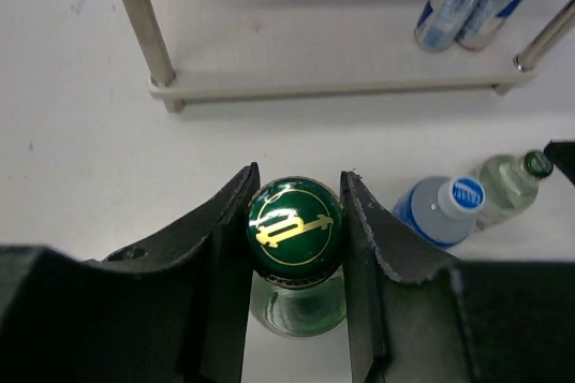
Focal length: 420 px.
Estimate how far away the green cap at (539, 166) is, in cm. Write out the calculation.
Actual size ≈ 2.7 cm
Endpoints: (526, 153), (548, 175)
Size in pixels = √((548 − 526)² + (175 − 153)²) = 31 px
Depth = focal length × actual size / size in pixels = 420 × 2.7 / 31 = 36.6 cm
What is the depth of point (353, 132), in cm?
55.5
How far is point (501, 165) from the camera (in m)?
0.41
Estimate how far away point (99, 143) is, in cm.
50.8
